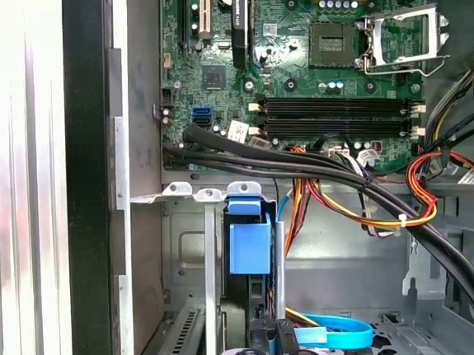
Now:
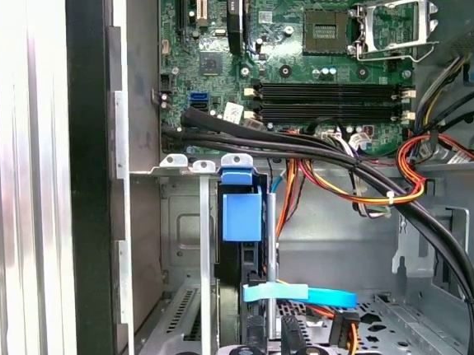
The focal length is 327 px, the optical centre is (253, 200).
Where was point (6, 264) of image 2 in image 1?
[1, 282]
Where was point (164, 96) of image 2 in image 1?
[166, 111]
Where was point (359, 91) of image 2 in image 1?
[367, 105]
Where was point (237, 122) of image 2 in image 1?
[242, 141]
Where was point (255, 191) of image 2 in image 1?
[264, 220]
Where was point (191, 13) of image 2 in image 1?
[194, 26]
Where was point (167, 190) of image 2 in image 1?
[169, 207]
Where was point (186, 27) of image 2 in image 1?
[189, 40]
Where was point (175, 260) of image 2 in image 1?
[176, 279]
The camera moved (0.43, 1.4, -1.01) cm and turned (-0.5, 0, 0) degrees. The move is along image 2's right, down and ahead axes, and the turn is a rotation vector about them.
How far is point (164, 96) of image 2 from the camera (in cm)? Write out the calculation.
In image 1: (166, 111)
Lens distortion: small
Without the rotation = (166, 111) rotated by (0.5, 0, 0) degrees = (166, 108)
Disparity in y = 108 − 96 = 12 px
Pixels from centre = 108 − 200 = -92 px
Depth = (focal length × move down − pixels from centre × move ahead) ÷ disparity = (327 × 1.4 − (-92) × (-1.01)) ÷ 12 = (457.8 − 92.92) ÷ 12 = 364.88 ÷ 12 = 30.4 cm
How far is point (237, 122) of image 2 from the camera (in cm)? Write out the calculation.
In image 1: (242, 141)
Lens distortion: small
Without the rotation = (242, 141) rotated by (0.5, 0, 0) degrees = (242, 138)
Disparity in y = 138 − 122 = 16 px
Pixels from centre = 138 − 200 = -62 px
Depth = (focal length × move down − pixels from centre × move ahead) ÷ disparity = (327 × 1.4 − (-62) × (-1.01)) ÷ 16 = (457.8 − 62.62) ÷ 16 = 395.18 ÷ 16 = 24.7 cm
